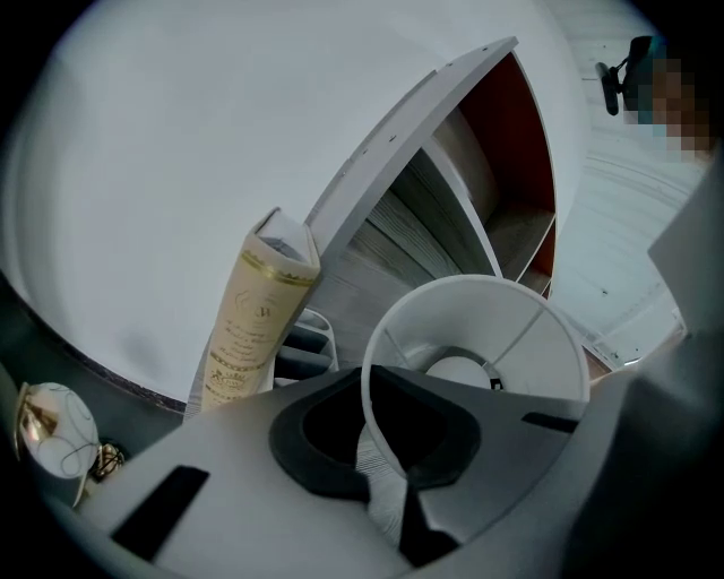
> Which has the larger depth value, pixel column 246, row 294 or pixel column 353, row 150?
Of pixel column 246, row 294 and pixel column 353, row 150, the more remote from the camera is pixel column 353, row 150.
> From the camera, how far is pixel column 273, row 202?
Looking through the camera, pixel column 273, row 202 is about 191 millimeters away.
> Which object has the greater depth, the cream printed tube at column 255, row 317 or pixel column 284, row 190?
Comparing pixel column 284, row 190 and the cream printed tube at column 255, row 317, the more distant object is pixel column 284, row 190.
> What's the depth of pixel column 233, row 395 in this frame?
Judging by eye, pixel column 233, row 395 is 106 millimeters from the camera.
> please estimate depth for pixel column 508, row 223
The scene depth at pixel column 508, row 223 is 299 millimeters.
> How far from the camera would you say pixel column 339, row 165 is?
Looking through the camera, pixel column 339, row 165 is about 195 millimeters away.
> How far are the cream printed tube at column 255, row 317 and pixel column 273, row 202 from each other?
The direct distance between the cream printed tube at column 255, row 317 and pixel column 273, row 202 works out to 173 millimeters.
> Length of the straight line joining pixel column 508, row 223 and pixel column 284, row 190?
The 3D distance between pixel column 508, row 223 and pixel column 284, row 190 comes to 436 millimeters.
